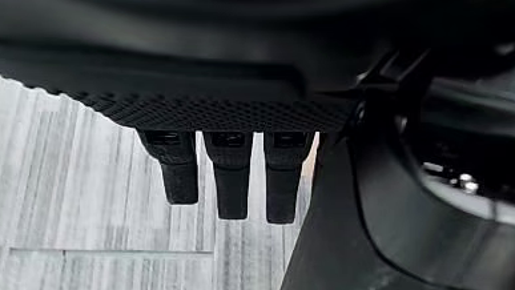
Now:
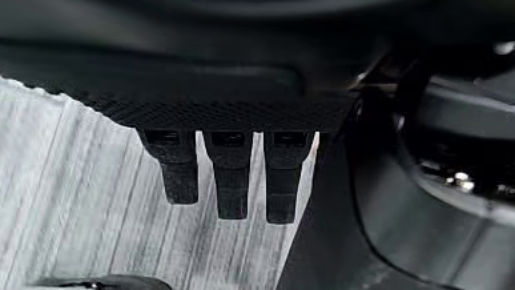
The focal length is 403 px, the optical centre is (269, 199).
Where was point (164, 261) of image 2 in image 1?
out of view
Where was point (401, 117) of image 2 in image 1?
on the gripper
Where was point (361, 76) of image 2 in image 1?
on the gripper
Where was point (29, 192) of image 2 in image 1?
out of view
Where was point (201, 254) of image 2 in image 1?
out of view
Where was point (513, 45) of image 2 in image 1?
on the gripper
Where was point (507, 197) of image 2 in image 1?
on the gripper
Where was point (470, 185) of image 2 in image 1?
on the gripper
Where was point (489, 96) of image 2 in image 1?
on the gripper
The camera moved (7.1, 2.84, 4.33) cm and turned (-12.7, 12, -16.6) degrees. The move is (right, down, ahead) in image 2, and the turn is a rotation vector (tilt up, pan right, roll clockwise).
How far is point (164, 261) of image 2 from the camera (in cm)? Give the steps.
In image 1: out of view, so can't triangulate
Estimated depth ≈ 61.8 cm
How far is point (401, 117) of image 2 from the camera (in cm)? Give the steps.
In image 1: it moves with the camera, so can't triangulate
Estimated depth ≈ 6.0 cm
